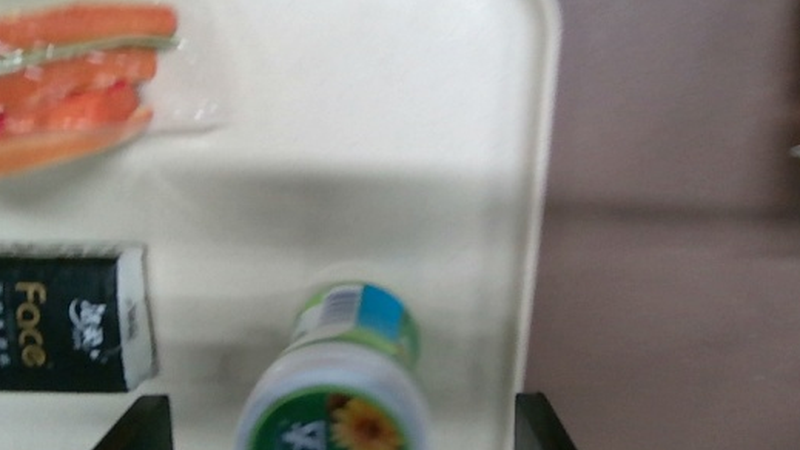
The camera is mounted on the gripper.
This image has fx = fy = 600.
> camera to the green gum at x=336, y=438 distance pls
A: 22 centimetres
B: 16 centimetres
B
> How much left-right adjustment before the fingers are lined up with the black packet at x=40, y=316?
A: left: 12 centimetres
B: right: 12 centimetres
A
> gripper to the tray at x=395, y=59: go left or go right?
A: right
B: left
A
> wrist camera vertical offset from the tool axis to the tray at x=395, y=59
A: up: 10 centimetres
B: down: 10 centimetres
A
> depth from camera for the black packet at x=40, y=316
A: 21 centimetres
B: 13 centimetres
A
